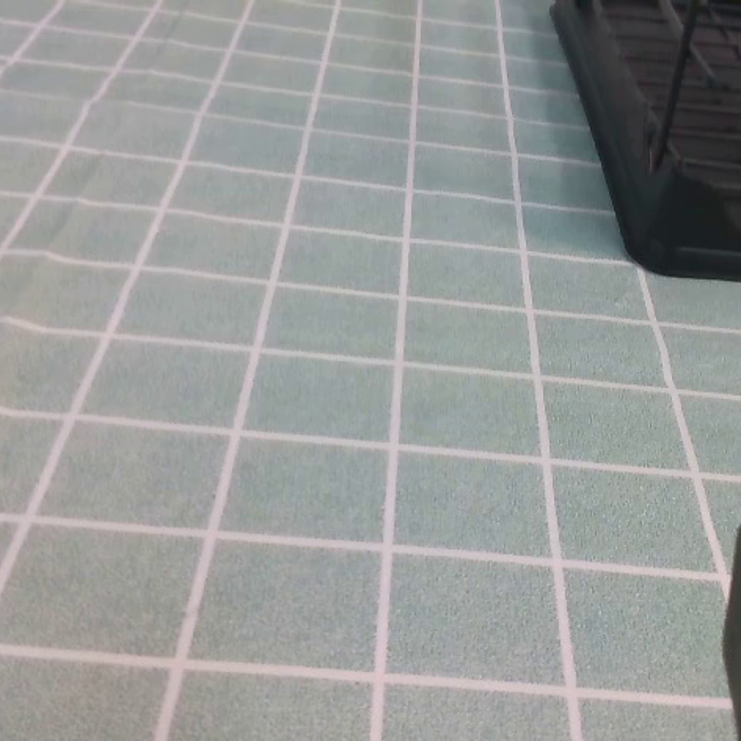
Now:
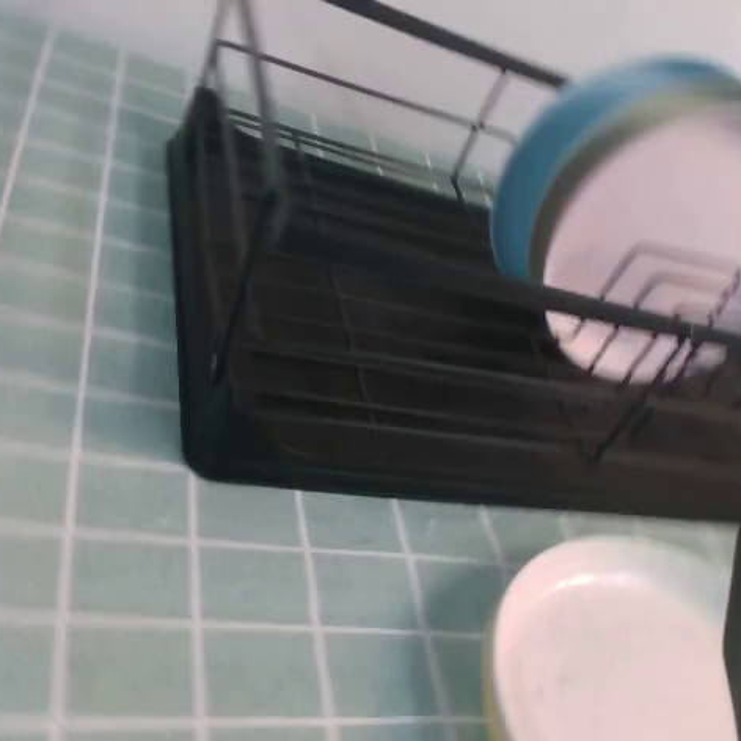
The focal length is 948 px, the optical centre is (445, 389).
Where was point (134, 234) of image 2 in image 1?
[537, 81]
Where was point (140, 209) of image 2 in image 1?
[539, 62]
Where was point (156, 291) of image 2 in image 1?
[569, 123]
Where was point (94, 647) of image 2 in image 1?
[575, 406]
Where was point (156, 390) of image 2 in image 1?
[589, 201]
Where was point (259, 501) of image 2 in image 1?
[714, 292]
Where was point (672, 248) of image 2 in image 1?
out of view
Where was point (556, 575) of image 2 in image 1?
out of view
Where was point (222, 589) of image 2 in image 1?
[693, 364]
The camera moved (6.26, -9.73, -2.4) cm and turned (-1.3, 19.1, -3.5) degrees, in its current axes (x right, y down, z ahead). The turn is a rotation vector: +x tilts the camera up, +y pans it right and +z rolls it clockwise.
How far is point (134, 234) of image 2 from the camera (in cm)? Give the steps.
Same point in image 1: (537, 81)
Lens distortion: small
Without the rotation = (537, 81) rotated by (1.3, -19.1, 3.5) degrees = (236, 47)
Shift in y = 47 - 234 = -187 px
Pixels from centre = 47 - 389 = -342 px
Depth = (focal length · move down - pixels from centre · move ahead) / shift = (948 · (-9.73) - (-342) · (-2.4)) / (-187) = (-9224.04 - 820.8) / (-187) = -10044.84 / (-187) = 53.7 cm
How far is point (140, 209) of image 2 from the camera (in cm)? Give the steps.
Same point in image 1: (539, 62)
Lens distortion: small
Without the rotation = (539, 62) rotated by (1.3, -19.1, 3.5) degrees = (240, 28)
Shift in y = 28 - 209 = -181 px
Pixels from centre = 28 - 389 = -361 px
Depth = (focal length · move down - pixels from centre · move ahead) / shift = (948 · (-9.73) - (-361) · (-2.4)) / (-181) = (-9224.04 - 866.4) / (-181) = -10090.44 / (-181) = 55.7 cm
